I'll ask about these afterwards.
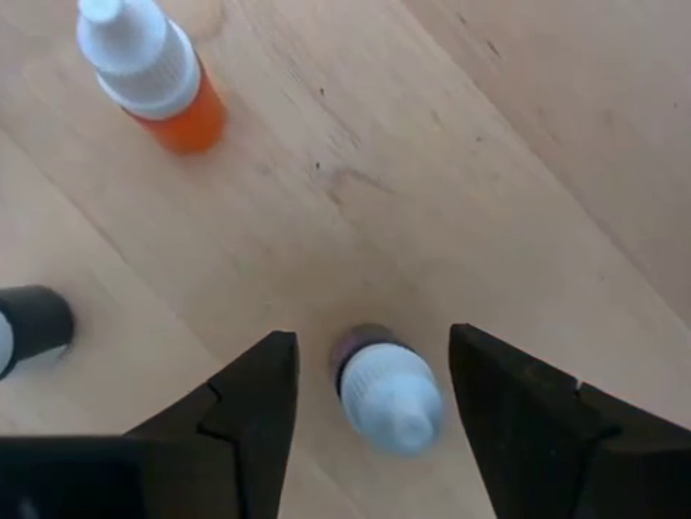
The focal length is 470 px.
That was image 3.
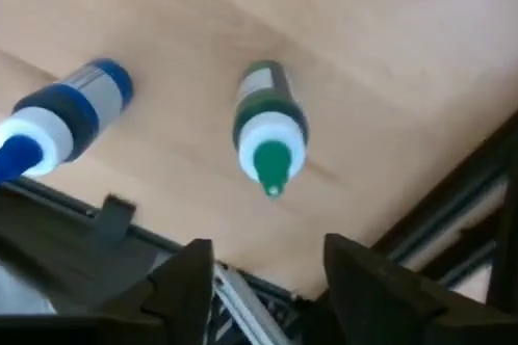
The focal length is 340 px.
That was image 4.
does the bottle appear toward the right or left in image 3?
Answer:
left
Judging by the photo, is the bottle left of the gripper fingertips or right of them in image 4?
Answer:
left
